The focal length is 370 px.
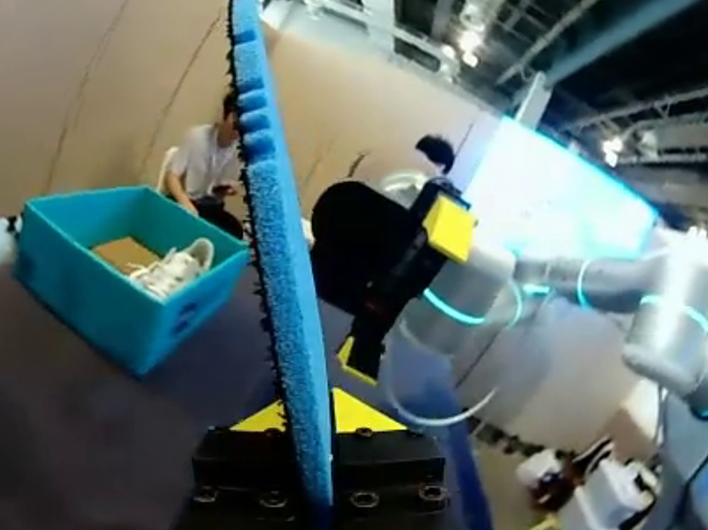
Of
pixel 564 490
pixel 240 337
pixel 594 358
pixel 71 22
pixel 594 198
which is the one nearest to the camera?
pixel 240 337

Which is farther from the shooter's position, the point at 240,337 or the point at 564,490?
the point at 564,490

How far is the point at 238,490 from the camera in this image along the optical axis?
2.73 inches

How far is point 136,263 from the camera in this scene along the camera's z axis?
704mm

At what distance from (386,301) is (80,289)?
431 mm

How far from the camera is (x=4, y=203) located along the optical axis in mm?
1339

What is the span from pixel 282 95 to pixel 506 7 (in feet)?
15.529

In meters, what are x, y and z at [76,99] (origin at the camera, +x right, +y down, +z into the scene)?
(-1.490, -0.892, 1.455)

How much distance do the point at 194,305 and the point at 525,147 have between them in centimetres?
184.0

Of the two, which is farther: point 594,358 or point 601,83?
point 601,83

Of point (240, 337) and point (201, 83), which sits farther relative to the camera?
point (201, 83)

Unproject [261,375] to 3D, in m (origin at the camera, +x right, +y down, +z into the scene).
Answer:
(-0.164, 0.202, 0.638)

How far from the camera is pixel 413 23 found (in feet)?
19.511

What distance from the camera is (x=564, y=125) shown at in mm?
5782

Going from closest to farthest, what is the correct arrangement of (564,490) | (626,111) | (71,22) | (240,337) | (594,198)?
(240,337)
(71,22)
(594,198)
(564,490)
(626,111)

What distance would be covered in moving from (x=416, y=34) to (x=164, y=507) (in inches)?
298.22

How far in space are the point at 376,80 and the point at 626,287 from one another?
2281 mm

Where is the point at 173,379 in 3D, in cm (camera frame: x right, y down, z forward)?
(-27.1, 17.8, 50.2)

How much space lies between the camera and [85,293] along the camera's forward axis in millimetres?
424

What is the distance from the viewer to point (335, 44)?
2354 mm

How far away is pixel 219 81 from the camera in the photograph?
248.6cm

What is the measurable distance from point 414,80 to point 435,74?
490.6 centimetres

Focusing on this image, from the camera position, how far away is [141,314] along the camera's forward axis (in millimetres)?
425
